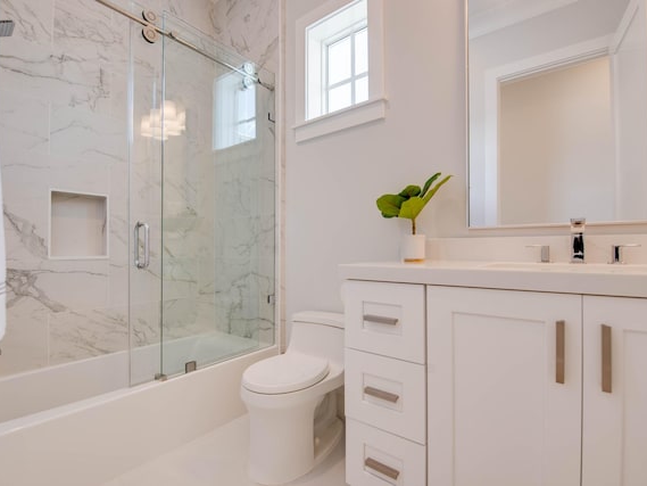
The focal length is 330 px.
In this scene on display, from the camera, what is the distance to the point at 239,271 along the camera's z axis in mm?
2221

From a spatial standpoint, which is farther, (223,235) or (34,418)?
(223,235)

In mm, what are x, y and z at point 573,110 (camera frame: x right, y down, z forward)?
(941, -497, 1235)

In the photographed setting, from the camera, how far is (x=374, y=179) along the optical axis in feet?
5.60

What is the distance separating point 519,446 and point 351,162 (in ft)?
4.58

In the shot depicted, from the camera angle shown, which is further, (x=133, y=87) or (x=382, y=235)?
(x=133, y=87)

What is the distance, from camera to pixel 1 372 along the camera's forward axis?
163cm

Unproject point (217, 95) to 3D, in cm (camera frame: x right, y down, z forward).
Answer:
(-70, -98, 216)

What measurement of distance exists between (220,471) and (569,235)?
173 centimetres

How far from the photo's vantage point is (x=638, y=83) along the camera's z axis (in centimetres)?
112

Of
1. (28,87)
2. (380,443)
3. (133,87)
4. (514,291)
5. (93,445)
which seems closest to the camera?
(514,291)

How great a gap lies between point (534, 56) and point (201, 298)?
2162mm

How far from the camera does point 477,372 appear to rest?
922mm

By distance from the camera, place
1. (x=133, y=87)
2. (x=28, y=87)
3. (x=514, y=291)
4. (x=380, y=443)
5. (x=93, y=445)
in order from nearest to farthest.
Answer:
(x=514, y=291), (x=380, y=443), (x=93, y=445), (x=28, y=87), (x=133, y=87)

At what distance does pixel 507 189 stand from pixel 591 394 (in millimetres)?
827

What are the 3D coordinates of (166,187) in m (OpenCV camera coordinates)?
(-0.95, -0.34, 1.97)

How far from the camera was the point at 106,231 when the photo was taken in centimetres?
203

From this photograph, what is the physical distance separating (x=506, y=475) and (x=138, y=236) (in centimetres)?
216

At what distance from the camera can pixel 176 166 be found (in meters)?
2.04

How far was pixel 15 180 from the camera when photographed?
5.56 feet

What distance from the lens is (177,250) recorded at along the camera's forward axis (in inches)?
78.4

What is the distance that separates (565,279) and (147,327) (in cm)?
219

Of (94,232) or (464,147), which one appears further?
(94,232)
